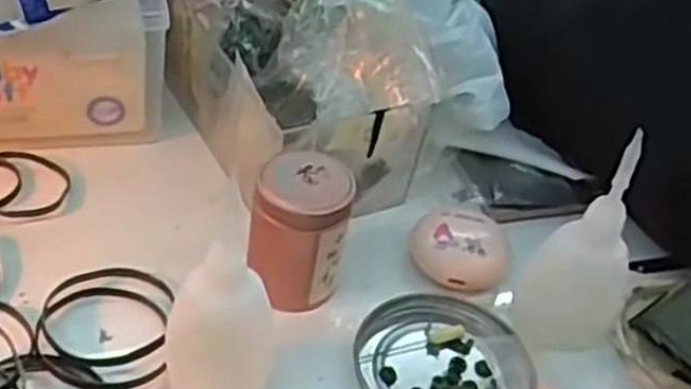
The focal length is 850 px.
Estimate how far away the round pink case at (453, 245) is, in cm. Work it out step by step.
Edges: (409, 248), (510, 248)
Actual size ≈ 5.1 cm
Size in pixels = 510 - 409 = 101 px
Depth = focal length * actual size / size in pixels = 850 * 5.1 / 101 = 42.9 cm
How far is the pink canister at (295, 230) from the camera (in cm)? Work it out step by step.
Edges: (313, 150), (280, 310)
Actual size ≈ 7.6 cm
Size in pixels = sqrt((313 - 280)^2 + (310 - 150)^2) = 163 px
Depth = focal length * actual size / size in pixels = 850 * 7.6 / 163 = 39.6 cm
